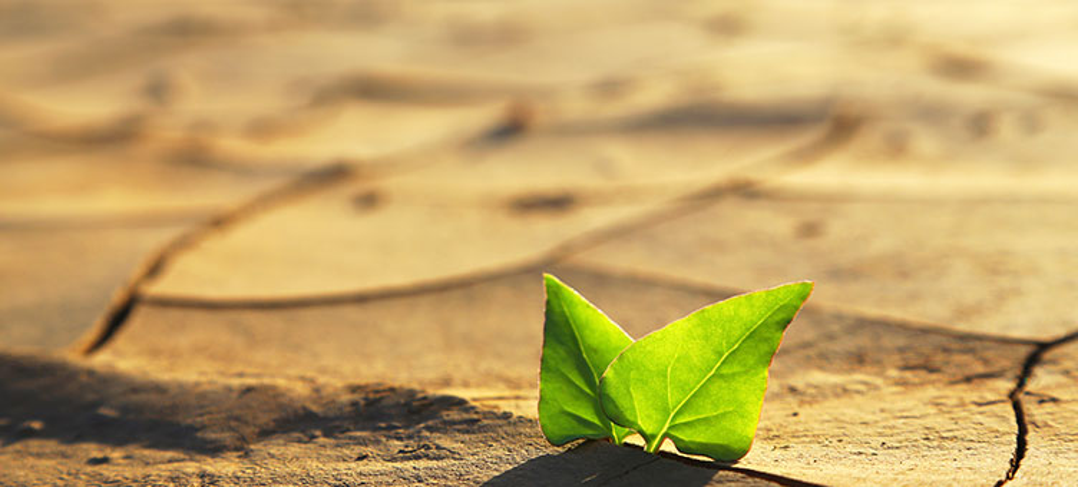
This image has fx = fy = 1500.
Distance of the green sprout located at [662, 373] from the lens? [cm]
27.4 cm
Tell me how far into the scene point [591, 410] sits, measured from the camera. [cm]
28.2 cm
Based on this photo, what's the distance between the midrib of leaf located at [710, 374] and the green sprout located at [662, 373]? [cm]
0.9 cm
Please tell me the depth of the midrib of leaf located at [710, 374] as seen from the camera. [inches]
10.8 in
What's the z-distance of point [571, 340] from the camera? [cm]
27.8 cm
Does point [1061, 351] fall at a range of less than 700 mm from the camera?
yes
